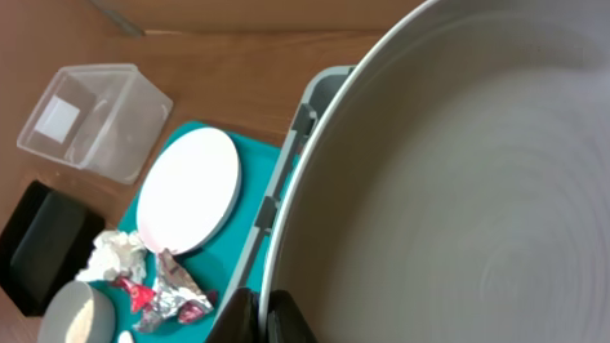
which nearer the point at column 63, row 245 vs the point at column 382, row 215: the point at column 382, row 215
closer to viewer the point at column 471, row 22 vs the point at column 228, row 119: the point at column 471, row 22
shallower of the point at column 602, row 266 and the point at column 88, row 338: the point at column 602, row 266
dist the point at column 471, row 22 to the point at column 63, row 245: 77 cm
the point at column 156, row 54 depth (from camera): 83 cm
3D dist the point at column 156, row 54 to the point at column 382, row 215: 82 cm
